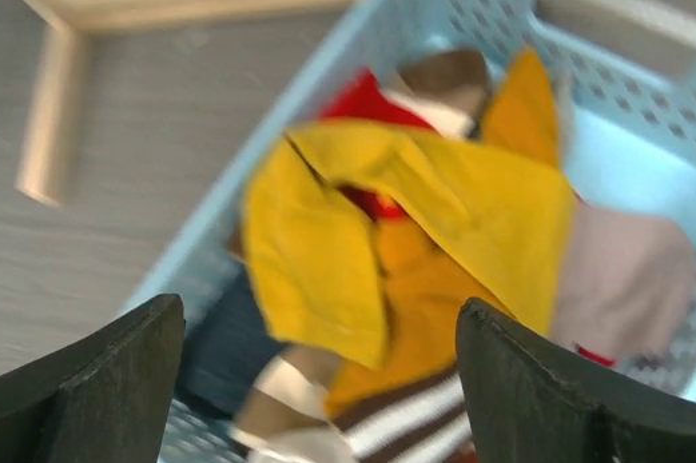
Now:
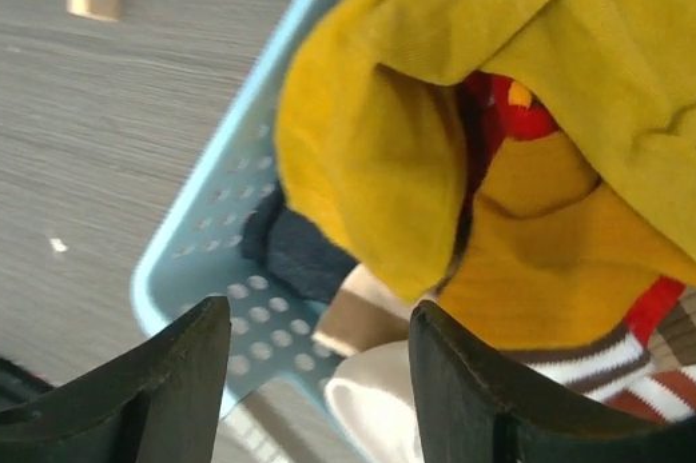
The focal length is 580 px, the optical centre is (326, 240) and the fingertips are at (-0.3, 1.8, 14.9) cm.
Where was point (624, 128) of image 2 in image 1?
[446, 223]
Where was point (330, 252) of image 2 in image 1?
[245, 363]
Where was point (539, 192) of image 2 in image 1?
[405, 258]
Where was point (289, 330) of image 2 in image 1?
[207, 439]
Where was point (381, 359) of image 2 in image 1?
[295, 438]
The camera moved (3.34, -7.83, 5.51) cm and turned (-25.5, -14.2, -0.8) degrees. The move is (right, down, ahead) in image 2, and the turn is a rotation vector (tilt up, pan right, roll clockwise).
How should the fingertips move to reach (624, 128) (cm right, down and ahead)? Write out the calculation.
Match in image 1: (446, 223)
Lens distortion: small
Corrected for the turn = (446, 223) rotated by (25.5, 14.2, 0.8) degrees = (640, -72)
Shift in y = -72 − 128 = -200 px
Pixels from centre = -72 − 240 = -312 px
Depth = (focal length × move down − pixels from centre × move ahead) / shift = (580 × (-7.83) − (-312) × 5.51) / (-200) = (-4541.4 − (-1719.12)) / (-200) = -2822.28 / (-200) = 14.1 cm
Right of the camera = (x − centre x) × depth / focal length = (624 − 326) × 14.1 / 580 = 7.2 cm
Down from the camera = (y − centre y) × depth / focal length = (128 − 240) × 14.1 / 580 = -2.7 cm
From the fingertips = (right, down, depth) − fingertips = (7.2, -2.7, 14.1) − (-0.3, 1.8, 14.9) = (7.5, -4.5, -0.8) cm
Is that point where the fingertips would close? no
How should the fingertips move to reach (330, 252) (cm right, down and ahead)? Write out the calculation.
Match in image 1: (245, 363)
Lens distortion: small
Corrected for the turn = (245, 363) rotated by (25.5, 14.2, 0.8) degrees = (392, 99)
Shift in y = 99 − 252 = -153 px
Pixels from centre = 99 − 240 = -141 px
Depth = (focal length × move down − pixels from centre × move ahead) / shift = (580 × (-7.83) − (-141) × 5.51) / (-153) = (-4541.4 − (-776.91)) / (-153) = -3764.49 / (-153) = 24.6 cm
Right of the camera = (x − centre x) × depth / focal length = (330 − 326) × 24.6 / 580 = 0.2 cm
Down from the camera = (y − centre y) × depth / focal length = (252 − 240) × 24.6 / 580 = 0.5 cm
From the fingertips = (right, down, depth) − fingertips = (0.2, 0.5, 24.6) − (-0.3, 1.8, 14.9) = (0.5, -1.3, 9.7) cm
Is that point where the fingertips would close? no
